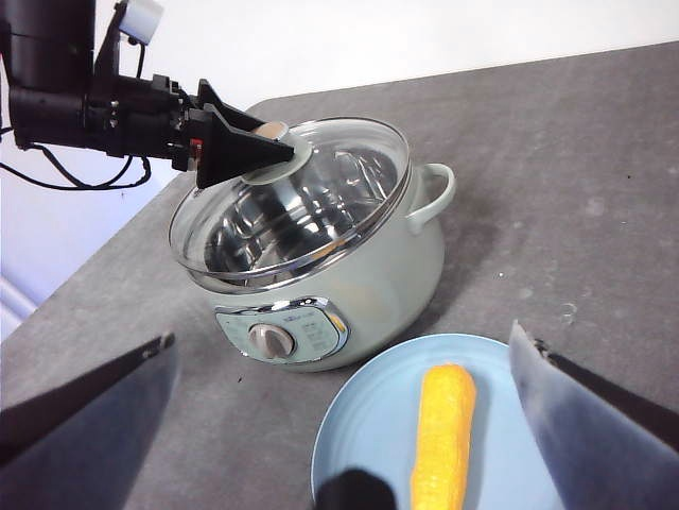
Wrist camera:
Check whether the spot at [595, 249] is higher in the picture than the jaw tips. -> Yes.
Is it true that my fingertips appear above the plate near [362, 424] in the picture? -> Yes.
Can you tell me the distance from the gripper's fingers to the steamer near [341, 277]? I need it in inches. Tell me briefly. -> Approximately 9.6 inches.
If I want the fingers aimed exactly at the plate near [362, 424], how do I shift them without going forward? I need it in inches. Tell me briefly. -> You'd go 0.5 inches right and 8.1 inches down.
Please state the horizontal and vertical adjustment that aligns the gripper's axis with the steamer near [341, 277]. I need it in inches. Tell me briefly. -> Move the gripper 0.2 inches left and 3.2 inches down.
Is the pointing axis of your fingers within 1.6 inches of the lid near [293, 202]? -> no
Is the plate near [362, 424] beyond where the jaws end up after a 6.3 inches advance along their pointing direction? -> yes
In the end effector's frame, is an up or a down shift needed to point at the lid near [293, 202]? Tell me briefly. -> It's down.
